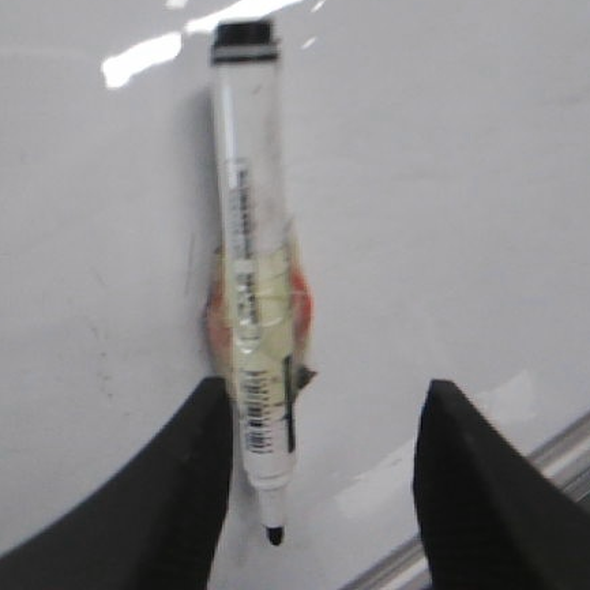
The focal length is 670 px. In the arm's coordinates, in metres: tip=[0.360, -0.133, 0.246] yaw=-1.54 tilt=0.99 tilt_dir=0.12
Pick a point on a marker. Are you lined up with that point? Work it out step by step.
Marker: pixel (260, 300)
Spot straight below the gripper: (362, 571)
Gap right in the image ≈ -0.019 m
Gap up in the image ≈ 0.042 m
Image right, in the arm's axes = (cos(yaw), sin(yaw)) = (cos(-1.54), sin(-1.54)) = (0.031, -1.000)
Image up, in the arm's axes = (-sin(yaw), cos(yaw)) = (1.000, 0.031)
Move = gap right · image right + gap up · image up = -0.019 · (0.031, -1.000) + 0.042 · (1.000, 0.031) = (0.041, 0.020) m
Goal = tip + move = (0.360, -0.133) + (0.041, 0.020) = (0.401, -0.113) m
Distance to move = √(0.041² + 0.020²) = 0.046 m
Lined up (within 0.02 m)? 0.046 ≥ 0.02, so no
